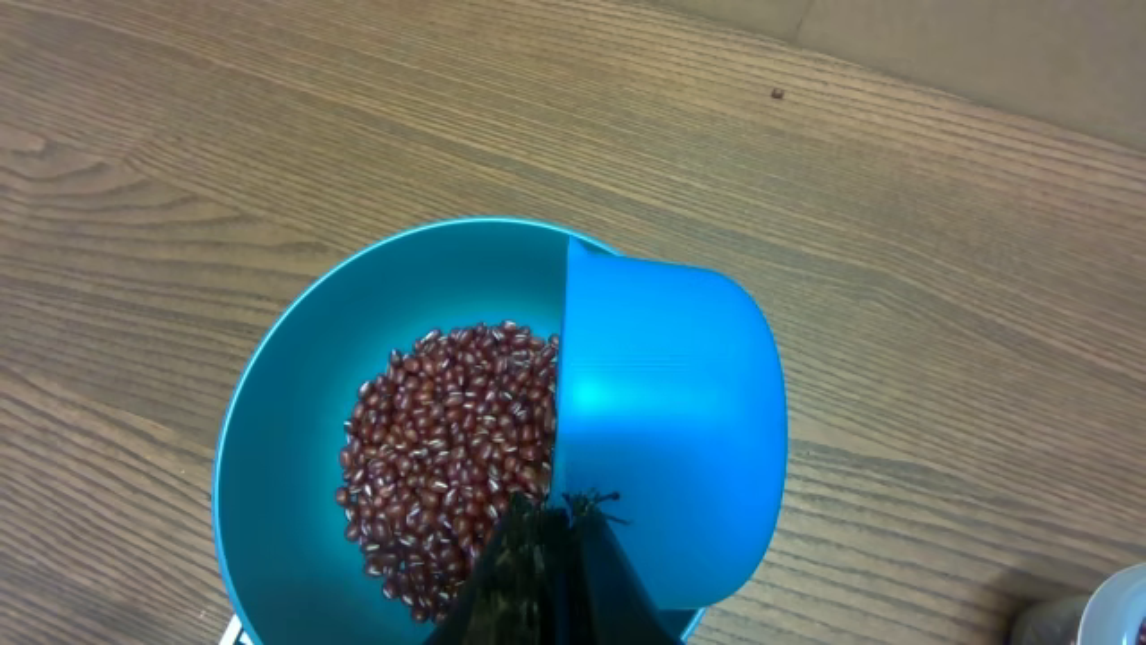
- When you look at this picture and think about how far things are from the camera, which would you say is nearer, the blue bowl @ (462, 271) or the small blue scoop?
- The small blue scoop.
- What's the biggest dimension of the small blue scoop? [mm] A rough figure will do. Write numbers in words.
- Seventy millimetres.
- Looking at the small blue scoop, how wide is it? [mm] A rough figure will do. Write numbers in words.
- Forty-three millimetres.
